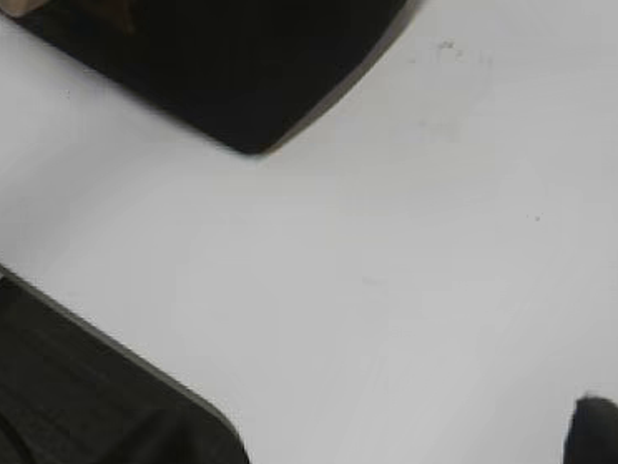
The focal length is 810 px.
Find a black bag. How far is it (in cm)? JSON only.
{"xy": [231, 29], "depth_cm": 35.7}
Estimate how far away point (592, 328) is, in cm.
35.8
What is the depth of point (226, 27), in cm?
35.6
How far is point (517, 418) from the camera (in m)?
0.34
